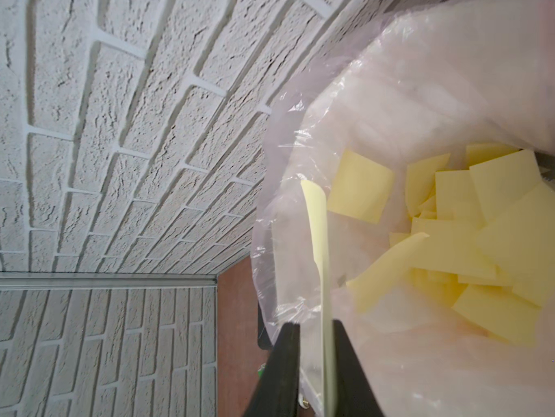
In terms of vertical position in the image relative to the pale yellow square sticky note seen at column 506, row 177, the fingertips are further down.
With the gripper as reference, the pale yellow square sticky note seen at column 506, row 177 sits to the right.
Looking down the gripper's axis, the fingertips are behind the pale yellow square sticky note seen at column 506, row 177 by 15 centimeters.
